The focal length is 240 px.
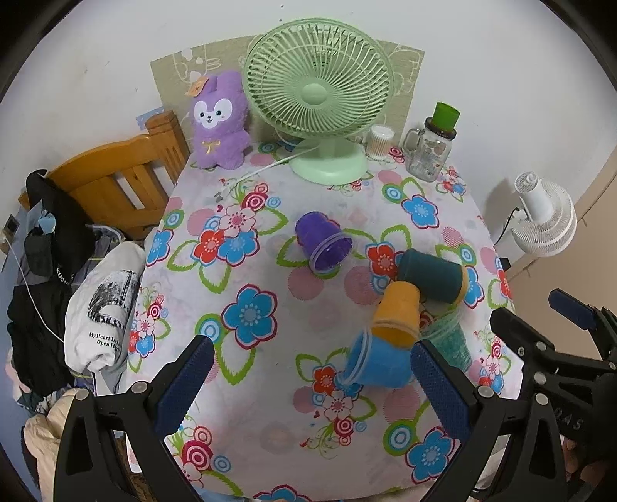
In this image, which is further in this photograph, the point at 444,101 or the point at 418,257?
the point at 444,101

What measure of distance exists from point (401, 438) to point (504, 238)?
1.245 m

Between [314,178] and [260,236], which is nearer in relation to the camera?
[260,236]

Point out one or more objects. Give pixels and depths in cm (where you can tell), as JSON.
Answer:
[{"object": "cotton swab jar", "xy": [380, 142], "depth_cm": 46.2}, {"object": "clear teal-green cup", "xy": [453, 340]}, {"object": "blue cup", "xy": [376, 361], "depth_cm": 24.5}, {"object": "orange cup", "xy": [398, 314], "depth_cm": 27.3}, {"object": "purple cup", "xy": [322, 246], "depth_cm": 31.4}, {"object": "dark teal cup", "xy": [431, 275], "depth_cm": 31.3}]

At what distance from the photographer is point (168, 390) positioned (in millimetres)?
67

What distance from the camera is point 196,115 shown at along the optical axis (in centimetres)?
37.9

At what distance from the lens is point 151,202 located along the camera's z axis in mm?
629

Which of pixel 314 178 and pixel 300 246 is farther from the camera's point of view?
pixel 314 178

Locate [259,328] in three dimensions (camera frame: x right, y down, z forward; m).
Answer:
(-0.074, 0.084, 0.327)

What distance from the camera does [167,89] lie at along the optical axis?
353 mm

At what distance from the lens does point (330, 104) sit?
0.875 ft

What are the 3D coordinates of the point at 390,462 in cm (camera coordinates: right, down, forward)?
(11.0, 27.0, 23.5)

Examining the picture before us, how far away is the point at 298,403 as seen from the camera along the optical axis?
11.00 inches

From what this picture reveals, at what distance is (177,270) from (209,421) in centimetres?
25.3

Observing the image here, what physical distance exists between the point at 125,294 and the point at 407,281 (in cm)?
61.7

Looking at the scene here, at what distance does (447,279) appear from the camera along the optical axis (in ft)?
1.012

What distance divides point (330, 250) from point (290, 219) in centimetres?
10.9

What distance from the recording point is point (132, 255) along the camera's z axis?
0.538 metres
